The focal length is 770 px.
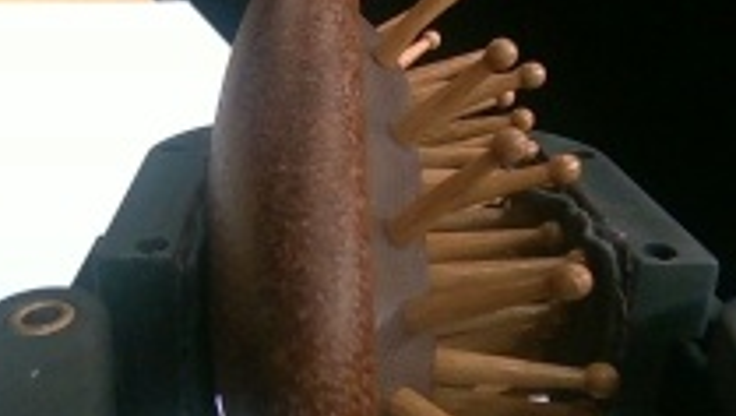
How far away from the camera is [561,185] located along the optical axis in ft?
0.314

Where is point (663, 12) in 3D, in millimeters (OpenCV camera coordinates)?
(385, -258, 1025)

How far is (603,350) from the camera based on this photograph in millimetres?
86

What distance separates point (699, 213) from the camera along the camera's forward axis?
3.442ft

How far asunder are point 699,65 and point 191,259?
105.6cm

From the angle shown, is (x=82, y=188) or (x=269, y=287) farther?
(x=82, y=188)

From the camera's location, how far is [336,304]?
0.230 feet

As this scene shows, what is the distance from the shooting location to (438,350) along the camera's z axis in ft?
0.288

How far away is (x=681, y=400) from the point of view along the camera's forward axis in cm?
8.4

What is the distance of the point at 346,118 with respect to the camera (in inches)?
3.08

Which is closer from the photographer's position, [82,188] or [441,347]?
[441,347]

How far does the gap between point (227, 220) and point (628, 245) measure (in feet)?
0.140

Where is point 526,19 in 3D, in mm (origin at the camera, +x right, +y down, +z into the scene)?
(227, -274, 1120)

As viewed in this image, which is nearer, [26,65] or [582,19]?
[26,65]

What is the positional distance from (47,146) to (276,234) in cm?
33.4

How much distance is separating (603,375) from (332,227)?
1.37 inches

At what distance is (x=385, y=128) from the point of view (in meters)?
0.100
